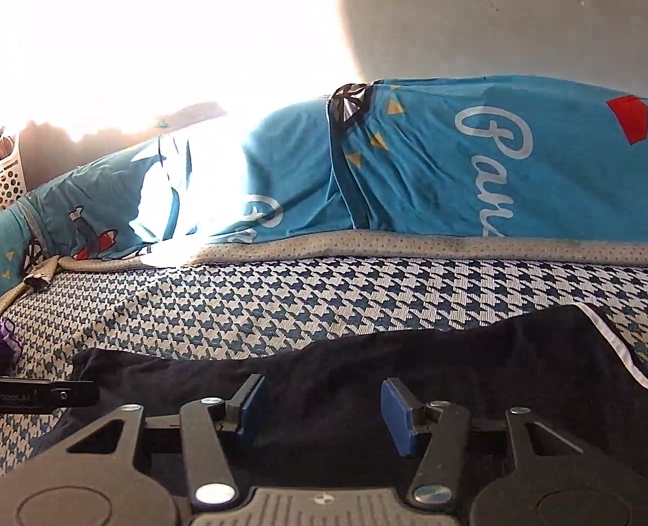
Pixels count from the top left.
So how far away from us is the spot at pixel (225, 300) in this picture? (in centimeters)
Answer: 38.7 centimeters.
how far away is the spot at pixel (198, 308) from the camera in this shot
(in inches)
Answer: 15.2 inches.
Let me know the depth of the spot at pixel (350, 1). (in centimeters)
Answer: 39.3 centimeters.
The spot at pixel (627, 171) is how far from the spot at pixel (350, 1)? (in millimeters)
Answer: 386 millimeters.
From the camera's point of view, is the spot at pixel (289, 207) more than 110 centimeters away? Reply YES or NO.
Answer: NO.
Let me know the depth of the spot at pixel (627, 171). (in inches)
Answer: 11.6 inches.
